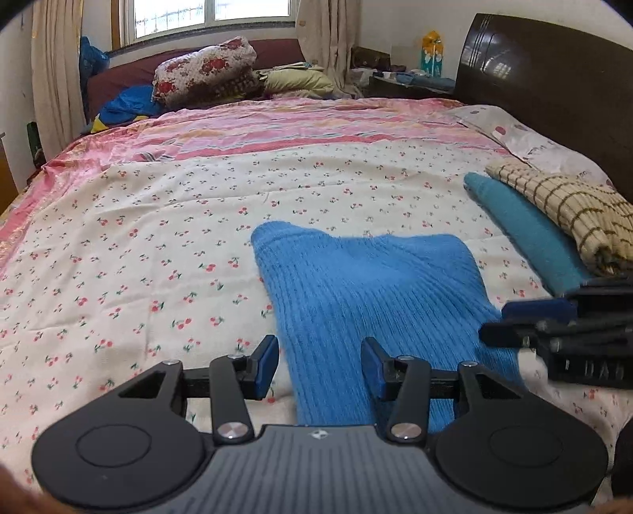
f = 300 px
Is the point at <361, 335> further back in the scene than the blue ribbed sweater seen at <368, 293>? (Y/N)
N
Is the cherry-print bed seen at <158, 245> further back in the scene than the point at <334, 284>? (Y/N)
Y
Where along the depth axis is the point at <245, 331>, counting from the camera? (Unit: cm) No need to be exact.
23 centimeters
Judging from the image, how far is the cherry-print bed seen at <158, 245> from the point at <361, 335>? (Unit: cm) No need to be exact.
27 centimeters
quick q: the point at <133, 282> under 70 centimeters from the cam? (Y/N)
Y
